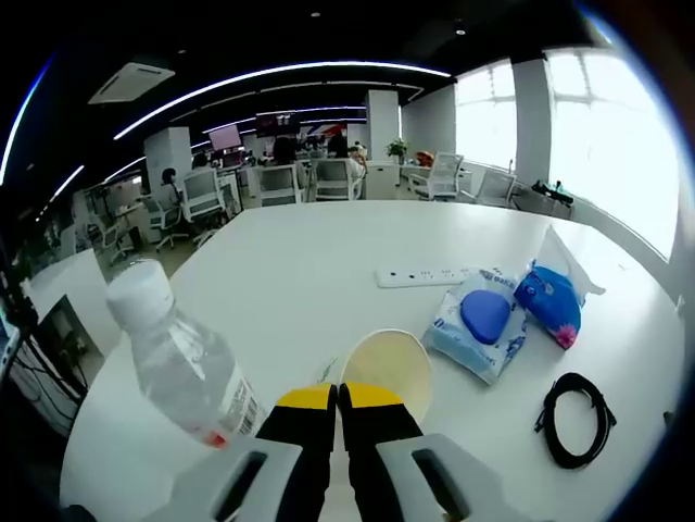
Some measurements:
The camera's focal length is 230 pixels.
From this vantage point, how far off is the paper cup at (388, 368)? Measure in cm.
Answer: 13.2 centimetres.
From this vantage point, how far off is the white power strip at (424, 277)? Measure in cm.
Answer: 39.0 centimetres.
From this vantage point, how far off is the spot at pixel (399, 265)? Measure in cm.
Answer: 42.9 centimetres.
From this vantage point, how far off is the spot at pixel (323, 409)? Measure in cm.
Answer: 8.0 centimetres.
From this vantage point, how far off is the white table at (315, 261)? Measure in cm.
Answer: 45.9 centimetres.
